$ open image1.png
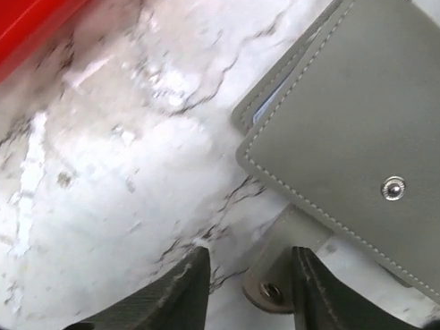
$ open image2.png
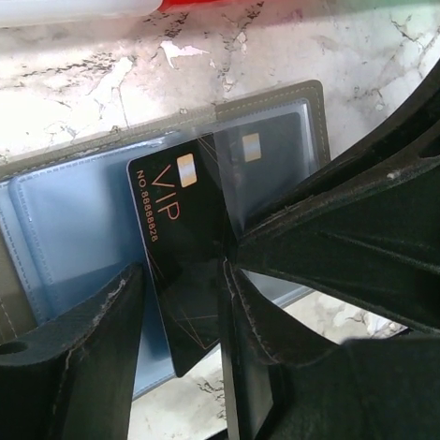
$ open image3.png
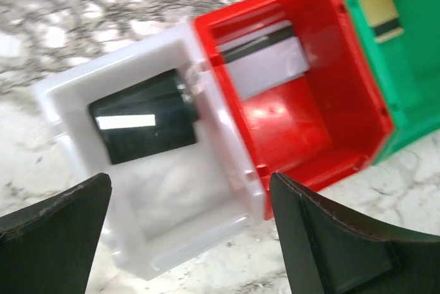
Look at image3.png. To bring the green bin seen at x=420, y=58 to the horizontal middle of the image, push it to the left.
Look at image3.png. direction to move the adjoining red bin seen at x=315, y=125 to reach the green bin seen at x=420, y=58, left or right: right
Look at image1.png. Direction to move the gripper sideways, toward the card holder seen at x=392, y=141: right.
